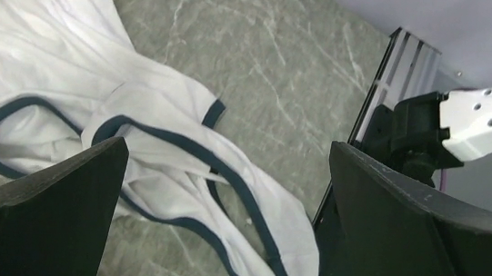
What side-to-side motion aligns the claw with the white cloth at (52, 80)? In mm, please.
209 millimetres to the left, roughly.

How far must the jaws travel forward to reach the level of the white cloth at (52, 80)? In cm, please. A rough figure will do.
Something like 19 centimetres.

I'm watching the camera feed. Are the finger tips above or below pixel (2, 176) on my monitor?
In the picture, the finger tips are above pixel (2, 176).

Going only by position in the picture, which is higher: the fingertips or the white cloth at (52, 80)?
The white cloth at (52, 80) is higher in the picture.

